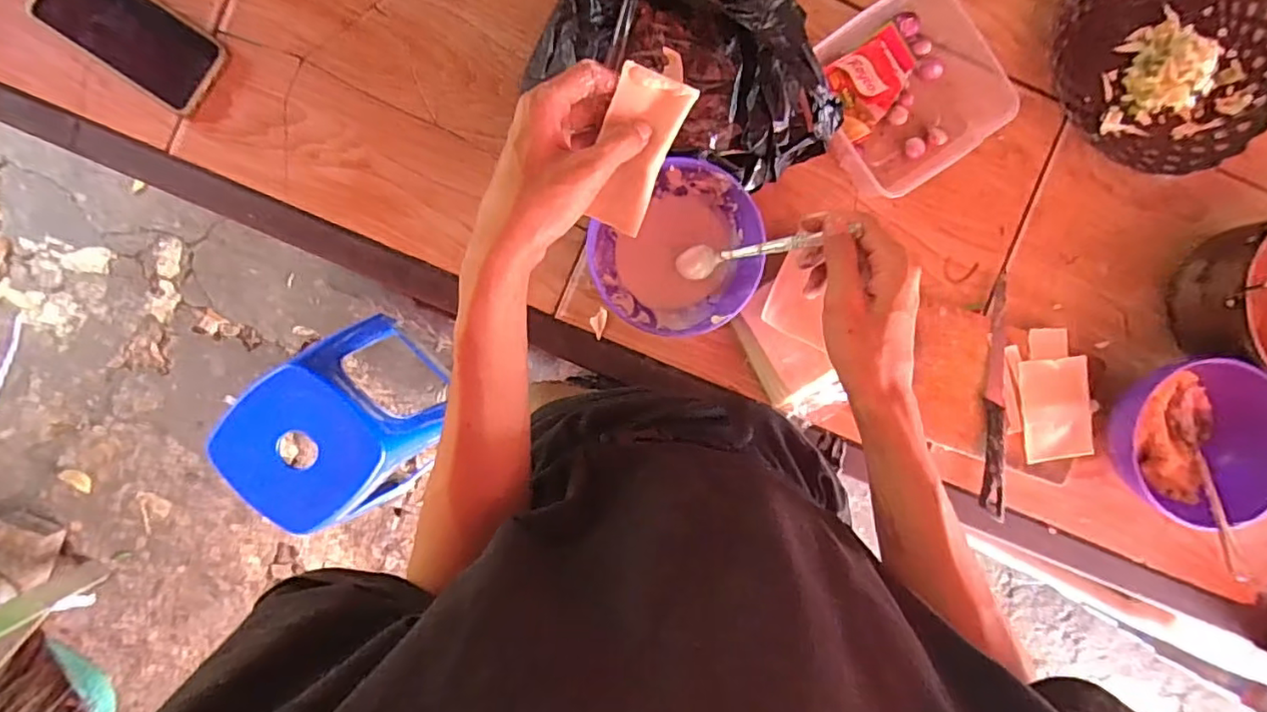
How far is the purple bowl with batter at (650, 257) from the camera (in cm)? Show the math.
Edge pixels: (585, 238), (766, 238)
True size ≈ 16.7 cm
Size in pixels = 766 − 585 = 181 px
Focal length ≈ 590 px
Depth = focal length × true size ÷ size in pixels = 590 × 16.7 ÷ 181 = 54.4 cm
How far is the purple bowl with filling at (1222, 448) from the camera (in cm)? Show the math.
Edge pixels: (1204, 358), (1204, 531)
True size ≈ 16.4 cm
Size in pixels = 531 − 358 = 173 px
Depth = focal length × true size ÷ size in pixels = 590 × 16.4 ÷ 173 = 55.9 cm
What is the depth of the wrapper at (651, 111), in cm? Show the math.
Edge pixels: (674, 51), (598, 221)
True size ≈ 12.5 cm
Size in pixels = √((674 − 598)² + (221 − 51)²) = 186 px
Depth = focal length × true size ÷ size in pixels = 590 × 12.5 ÷ 186 = 39.7 cm
